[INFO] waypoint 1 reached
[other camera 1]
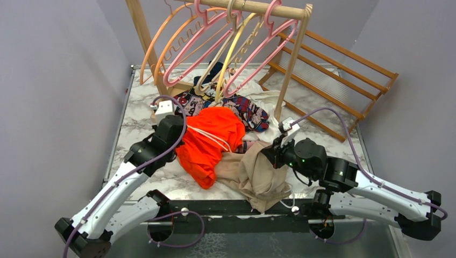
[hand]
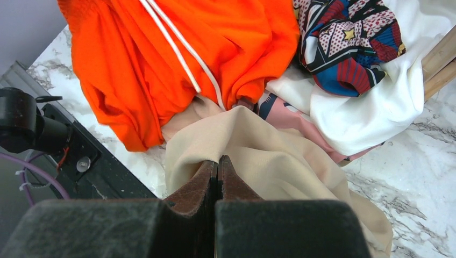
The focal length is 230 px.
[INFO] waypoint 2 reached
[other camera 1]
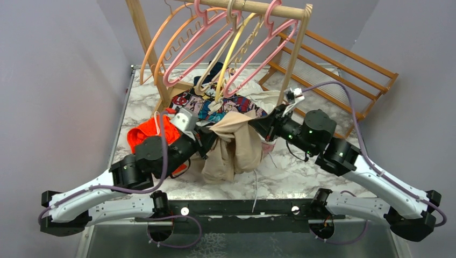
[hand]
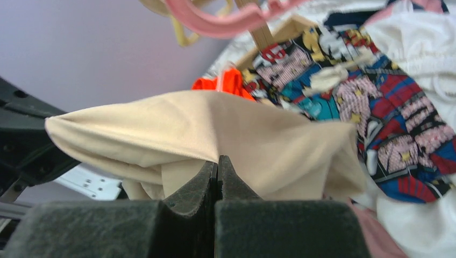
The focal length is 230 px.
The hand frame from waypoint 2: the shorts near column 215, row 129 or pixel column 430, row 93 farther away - Pixel column 430, row 93
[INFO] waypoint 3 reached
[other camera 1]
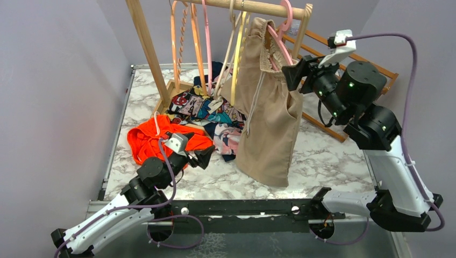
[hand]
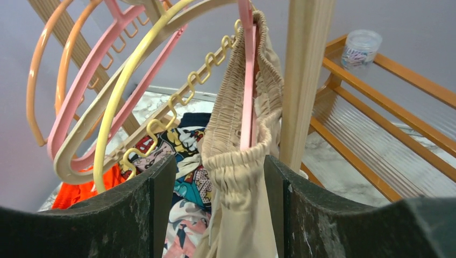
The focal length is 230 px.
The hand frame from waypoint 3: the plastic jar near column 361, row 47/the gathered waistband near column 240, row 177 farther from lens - The plastic jar
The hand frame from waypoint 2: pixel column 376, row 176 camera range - 0.286 meters
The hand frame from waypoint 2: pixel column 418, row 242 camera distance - 0.259 meters
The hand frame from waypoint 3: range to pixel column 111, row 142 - 0.836 meters
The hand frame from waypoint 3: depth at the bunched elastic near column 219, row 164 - 0.167 meters
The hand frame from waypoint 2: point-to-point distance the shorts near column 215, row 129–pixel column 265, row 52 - 0.465 meters
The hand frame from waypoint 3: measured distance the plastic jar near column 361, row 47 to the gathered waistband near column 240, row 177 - 0.408 meters
